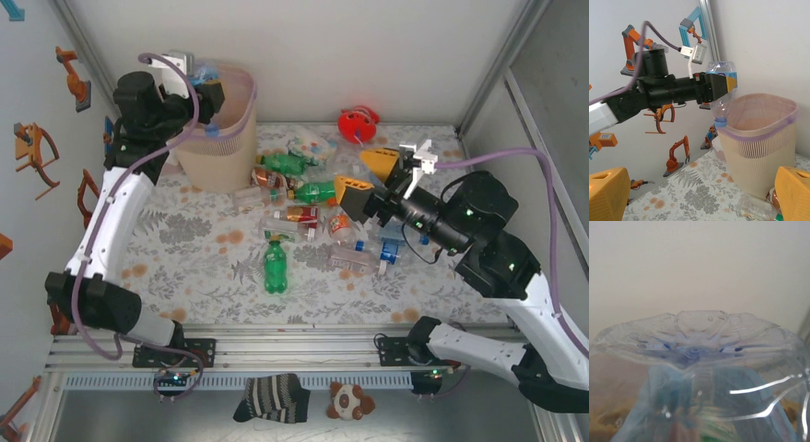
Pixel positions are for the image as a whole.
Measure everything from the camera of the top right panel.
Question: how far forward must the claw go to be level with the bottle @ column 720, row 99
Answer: Looks like 311 mm.

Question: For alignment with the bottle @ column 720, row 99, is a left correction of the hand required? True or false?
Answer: False.

